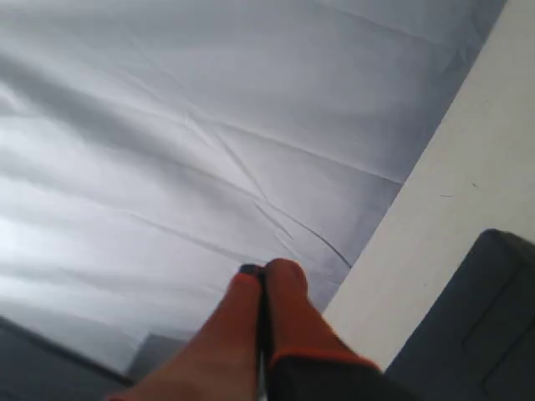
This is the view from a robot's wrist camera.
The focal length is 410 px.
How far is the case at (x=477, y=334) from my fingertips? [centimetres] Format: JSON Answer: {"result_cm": 32.1}
